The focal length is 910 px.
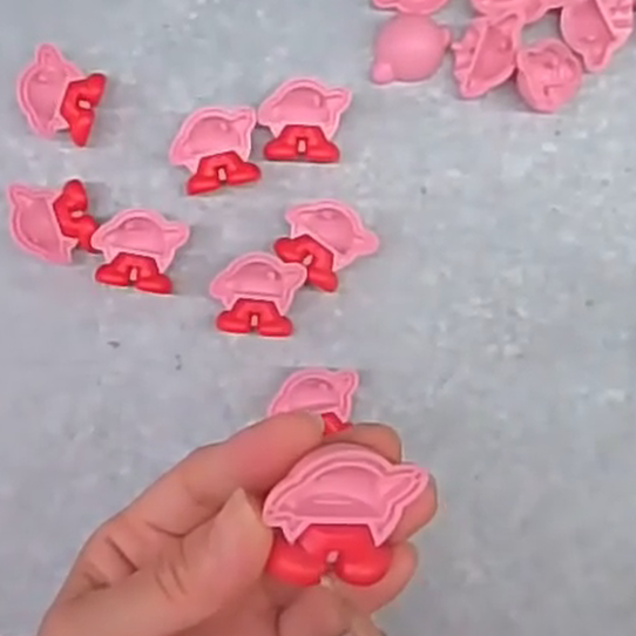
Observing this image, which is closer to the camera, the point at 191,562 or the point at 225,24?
the point at 191,562

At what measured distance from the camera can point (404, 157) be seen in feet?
1.32

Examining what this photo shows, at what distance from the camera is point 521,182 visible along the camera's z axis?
0.40m

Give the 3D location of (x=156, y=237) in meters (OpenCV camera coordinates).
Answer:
(-0.067, -0.034, 0.381)

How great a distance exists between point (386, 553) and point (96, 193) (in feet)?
0.77

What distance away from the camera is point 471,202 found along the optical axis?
1.317ft

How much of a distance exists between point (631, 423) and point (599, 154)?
117 millimetres

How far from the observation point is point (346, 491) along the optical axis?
0.718ft

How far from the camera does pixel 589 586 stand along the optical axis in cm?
37.8

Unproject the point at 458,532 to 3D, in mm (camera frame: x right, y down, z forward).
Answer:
(58, 89, 378)

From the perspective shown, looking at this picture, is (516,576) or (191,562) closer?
(191,562)

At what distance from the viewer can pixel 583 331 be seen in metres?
0.39

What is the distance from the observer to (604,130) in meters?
0.41

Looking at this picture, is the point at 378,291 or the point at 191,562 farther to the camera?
the point at 378,291

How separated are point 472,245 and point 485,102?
0.208 ft

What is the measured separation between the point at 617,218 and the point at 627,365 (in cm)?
6.4

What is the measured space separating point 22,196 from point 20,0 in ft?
0.30

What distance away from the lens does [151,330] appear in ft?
1.26

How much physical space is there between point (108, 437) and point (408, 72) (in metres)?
0.20

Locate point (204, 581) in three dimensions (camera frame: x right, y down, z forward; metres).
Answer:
(-0.026, 0.061, 0.207)

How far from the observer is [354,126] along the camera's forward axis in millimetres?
404
